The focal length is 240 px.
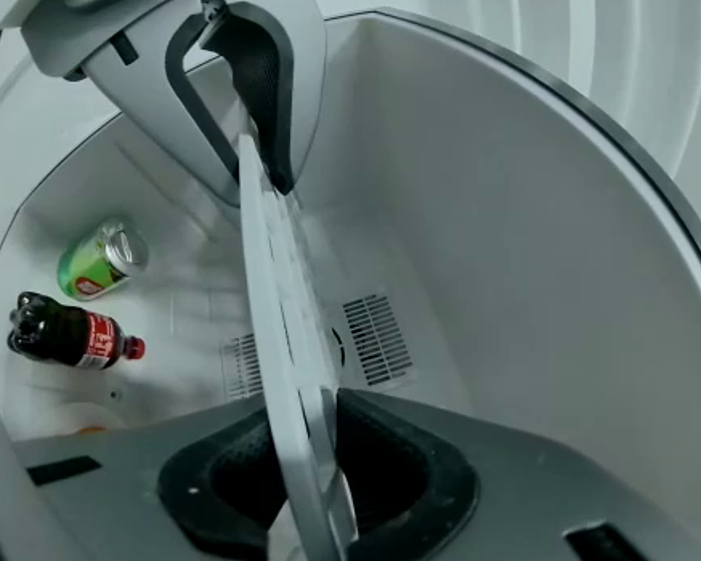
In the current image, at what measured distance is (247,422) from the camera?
0.219 ft

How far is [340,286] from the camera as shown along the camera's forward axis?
294 millimetres

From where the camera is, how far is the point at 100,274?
0.18 metres

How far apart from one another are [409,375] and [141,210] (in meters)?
0.35

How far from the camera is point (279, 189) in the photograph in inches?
4.99

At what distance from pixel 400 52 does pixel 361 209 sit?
200 millimetres

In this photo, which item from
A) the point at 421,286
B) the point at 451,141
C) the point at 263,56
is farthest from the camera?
the point at 421,286

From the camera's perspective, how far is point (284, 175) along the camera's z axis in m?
0.12

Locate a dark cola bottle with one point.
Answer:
(66, 332)

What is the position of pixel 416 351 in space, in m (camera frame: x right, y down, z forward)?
(0.071, 0.077, 0.256)

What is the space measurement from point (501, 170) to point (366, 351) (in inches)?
8.36

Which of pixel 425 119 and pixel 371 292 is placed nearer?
pixel 425 119

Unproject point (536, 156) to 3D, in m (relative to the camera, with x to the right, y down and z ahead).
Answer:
(0.081, -0.052, 0.084)

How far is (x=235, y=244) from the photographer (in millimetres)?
321

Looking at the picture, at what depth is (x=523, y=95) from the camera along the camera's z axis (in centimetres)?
7.5

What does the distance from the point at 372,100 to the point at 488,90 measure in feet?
0.45

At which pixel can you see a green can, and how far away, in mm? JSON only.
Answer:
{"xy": [100, 260], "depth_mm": 172}

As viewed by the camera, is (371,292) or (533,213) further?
(371,292)

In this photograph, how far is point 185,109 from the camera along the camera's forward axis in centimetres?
7.1
